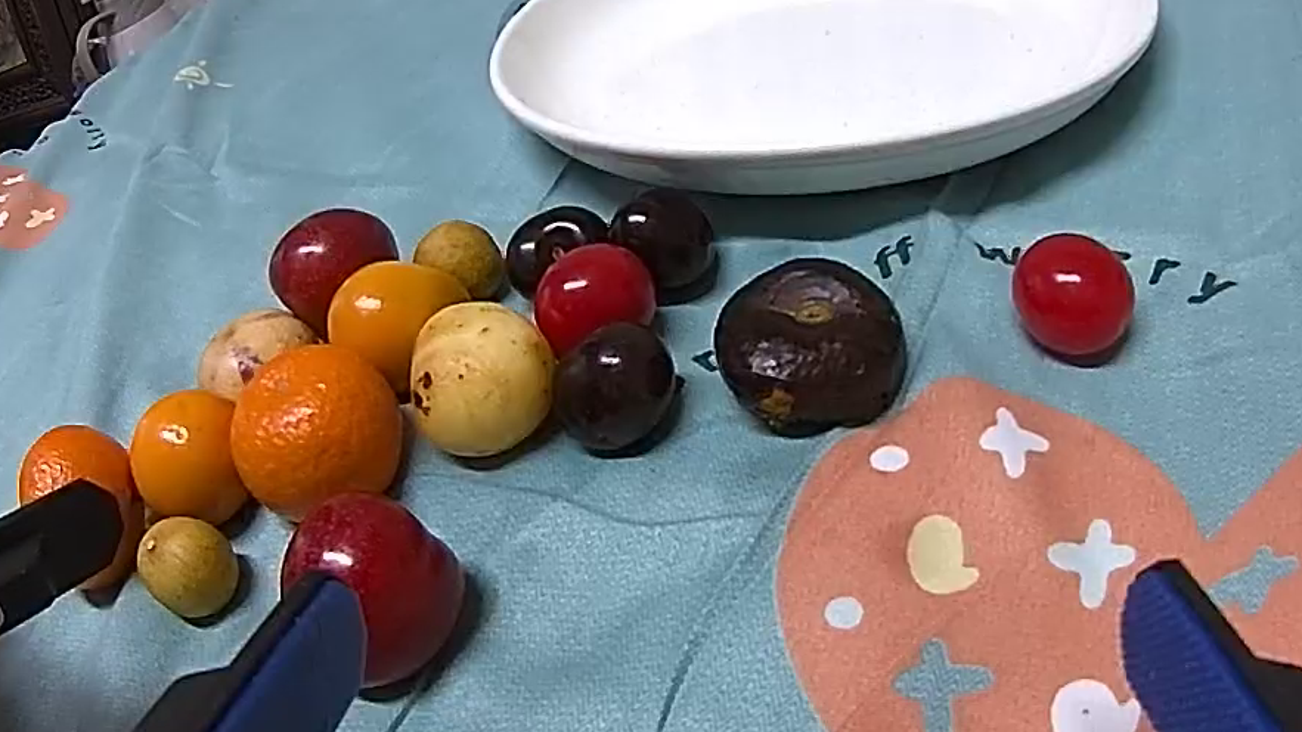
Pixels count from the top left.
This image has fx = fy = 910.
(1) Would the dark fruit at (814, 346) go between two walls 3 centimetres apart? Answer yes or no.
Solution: no
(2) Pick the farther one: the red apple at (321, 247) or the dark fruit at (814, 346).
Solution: the red apple
